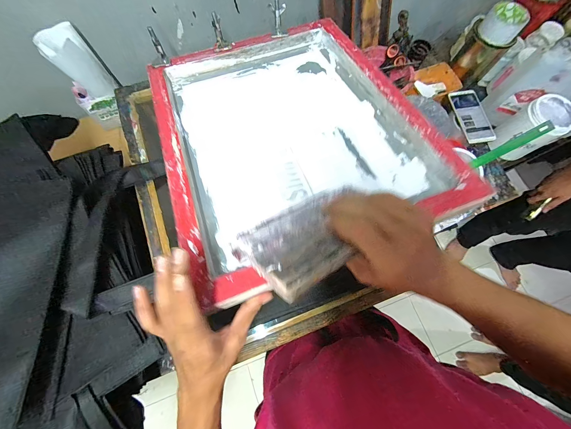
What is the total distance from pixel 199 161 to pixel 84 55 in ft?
1.262

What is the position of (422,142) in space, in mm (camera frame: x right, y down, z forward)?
(208, -109, 376)

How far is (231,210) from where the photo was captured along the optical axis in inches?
14.54

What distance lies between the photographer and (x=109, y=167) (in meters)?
0.465

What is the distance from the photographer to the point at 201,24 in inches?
22.90

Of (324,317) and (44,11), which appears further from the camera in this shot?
(44,11)

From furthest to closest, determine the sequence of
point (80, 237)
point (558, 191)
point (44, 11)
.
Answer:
point (558, 191), point (44, 11), point (80, 237)

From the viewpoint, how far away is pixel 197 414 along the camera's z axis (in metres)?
0.270

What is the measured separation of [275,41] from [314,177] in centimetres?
34.7

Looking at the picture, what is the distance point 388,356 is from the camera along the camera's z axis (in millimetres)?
277

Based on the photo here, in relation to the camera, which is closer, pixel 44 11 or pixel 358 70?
pixel 358 70

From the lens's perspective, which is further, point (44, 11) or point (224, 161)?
point (44, 11)

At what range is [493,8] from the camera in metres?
0.602

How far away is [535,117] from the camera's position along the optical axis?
0.565 meters

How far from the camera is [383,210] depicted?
0.223 metres

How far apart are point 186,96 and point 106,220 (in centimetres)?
27.8

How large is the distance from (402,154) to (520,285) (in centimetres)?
143.6

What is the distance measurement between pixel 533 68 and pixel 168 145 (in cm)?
80.6

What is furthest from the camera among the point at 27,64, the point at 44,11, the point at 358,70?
the point at 27,64

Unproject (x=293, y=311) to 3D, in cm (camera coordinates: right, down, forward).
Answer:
(1.3, 16.7, 42.3)

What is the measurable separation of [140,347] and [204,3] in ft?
2.293

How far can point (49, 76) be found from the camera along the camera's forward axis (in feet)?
1.950

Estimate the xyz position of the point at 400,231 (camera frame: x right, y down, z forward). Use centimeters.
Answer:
(9.9, 1.5, 21.3)
